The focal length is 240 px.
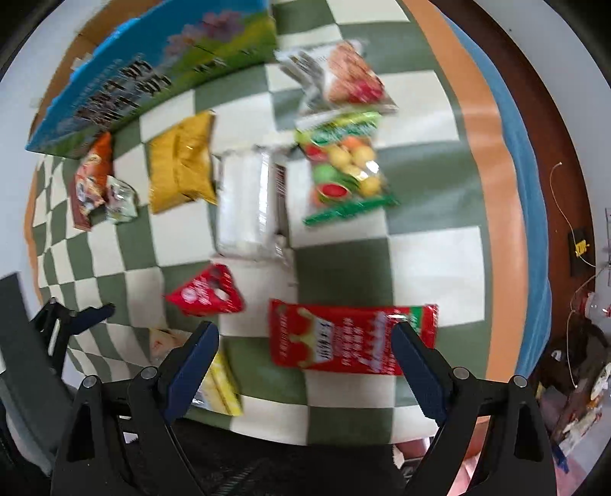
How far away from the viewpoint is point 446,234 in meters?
0.160

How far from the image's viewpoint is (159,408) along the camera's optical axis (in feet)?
0.176

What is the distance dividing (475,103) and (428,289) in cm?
17.7

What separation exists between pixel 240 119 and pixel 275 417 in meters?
0.288

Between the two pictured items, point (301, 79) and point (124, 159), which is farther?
point (124, 159)

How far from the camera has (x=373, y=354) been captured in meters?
0.171

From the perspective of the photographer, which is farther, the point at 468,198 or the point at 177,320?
the point at 177,320

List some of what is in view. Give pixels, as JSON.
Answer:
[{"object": "blue printed box", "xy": [152, 76]}]

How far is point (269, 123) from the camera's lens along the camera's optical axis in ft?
0.586

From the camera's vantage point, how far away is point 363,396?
0.179 meters

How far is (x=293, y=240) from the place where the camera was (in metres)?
0.191

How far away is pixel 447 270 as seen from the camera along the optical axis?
0.161m

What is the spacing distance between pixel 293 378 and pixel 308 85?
0.866ft

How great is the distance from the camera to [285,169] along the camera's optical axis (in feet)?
0.600

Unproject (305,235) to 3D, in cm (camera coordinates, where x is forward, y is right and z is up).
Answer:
(18.8, 0.0, 1.9)

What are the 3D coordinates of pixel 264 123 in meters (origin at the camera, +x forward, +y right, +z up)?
(0.179, -0.035, 0.119)

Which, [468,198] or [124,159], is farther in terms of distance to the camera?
[124,159]

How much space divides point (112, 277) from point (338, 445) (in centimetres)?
34.8
